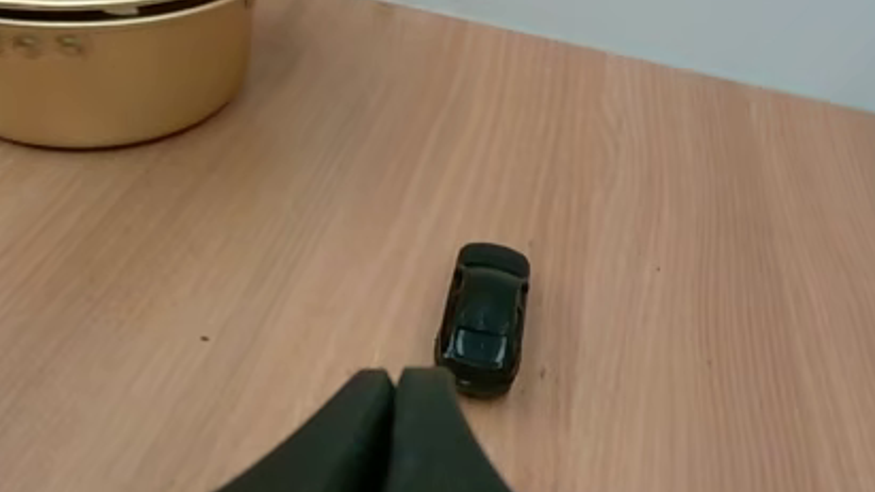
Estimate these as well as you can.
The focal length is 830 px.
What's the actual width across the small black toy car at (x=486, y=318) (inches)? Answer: 1.1
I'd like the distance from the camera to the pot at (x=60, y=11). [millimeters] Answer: 281
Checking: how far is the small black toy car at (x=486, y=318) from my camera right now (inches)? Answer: 10.6
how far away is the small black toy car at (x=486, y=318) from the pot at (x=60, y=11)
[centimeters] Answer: 17.9
